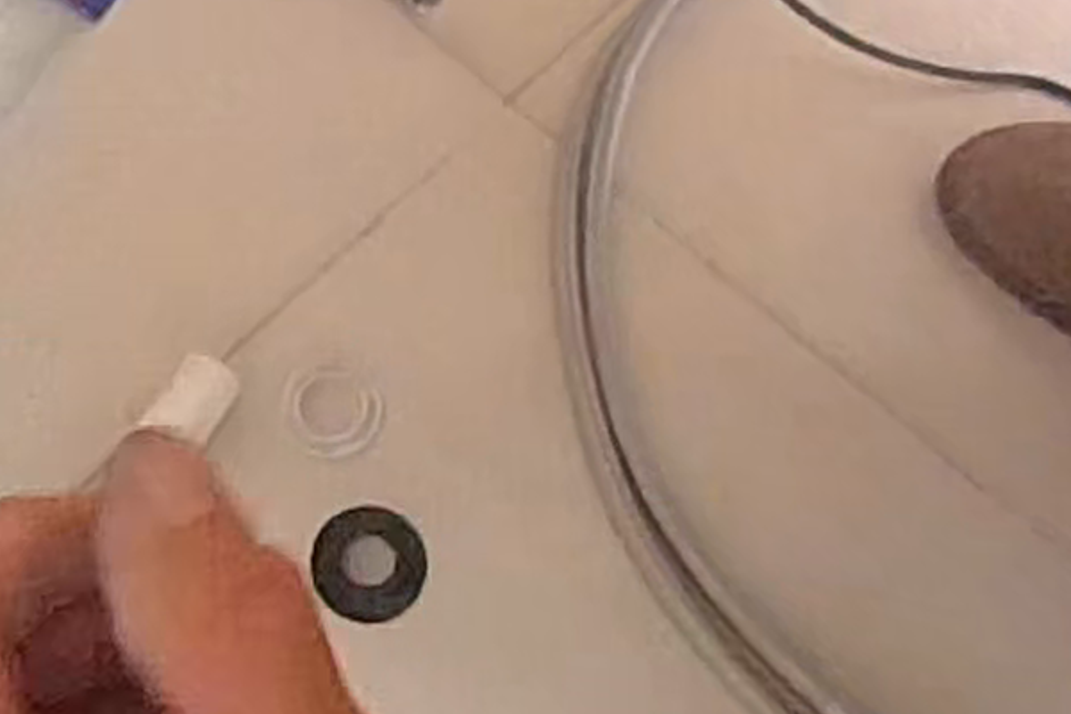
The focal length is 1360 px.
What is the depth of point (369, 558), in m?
0.503
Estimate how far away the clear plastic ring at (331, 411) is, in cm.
52.8
